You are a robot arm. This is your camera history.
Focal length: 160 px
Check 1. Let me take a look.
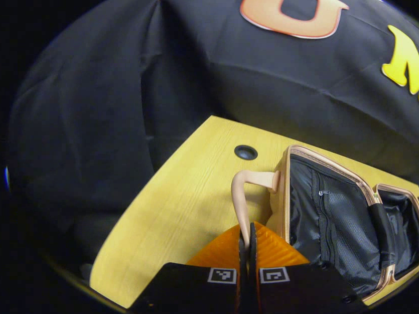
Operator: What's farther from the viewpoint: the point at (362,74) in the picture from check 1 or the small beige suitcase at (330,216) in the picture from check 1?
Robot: point at (362,74) in the picture from check 1
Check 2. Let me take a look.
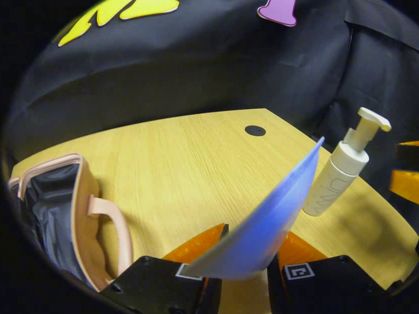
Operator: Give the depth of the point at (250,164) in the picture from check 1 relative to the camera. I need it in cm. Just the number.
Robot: 28.2
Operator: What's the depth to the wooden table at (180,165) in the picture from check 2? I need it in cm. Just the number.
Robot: 26.6
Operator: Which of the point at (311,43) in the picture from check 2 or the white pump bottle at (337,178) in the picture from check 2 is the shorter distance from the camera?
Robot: white pump bottle at (337,178) in the picture from check 2
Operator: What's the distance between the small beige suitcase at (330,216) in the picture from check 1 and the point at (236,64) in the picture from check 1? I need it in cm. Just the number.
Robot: 39.8
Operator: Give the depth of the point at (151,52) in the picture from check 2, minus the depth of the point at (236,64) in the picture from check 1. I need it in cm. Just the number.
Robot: -5.2
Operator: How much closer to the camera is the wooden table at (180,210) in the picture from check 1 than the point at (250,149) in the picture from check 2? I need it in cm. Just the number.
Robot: 11.4
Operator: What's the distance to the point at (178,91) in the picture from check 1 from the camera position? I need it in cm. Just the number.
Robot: 41.0
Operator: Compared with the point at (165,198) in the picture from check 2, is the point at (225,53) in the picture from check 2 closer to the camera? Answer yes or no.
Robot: No.
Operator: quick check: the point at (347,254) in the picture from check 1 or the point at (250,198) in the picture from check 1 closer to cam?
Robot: point at (347,254) in the picture from check 1
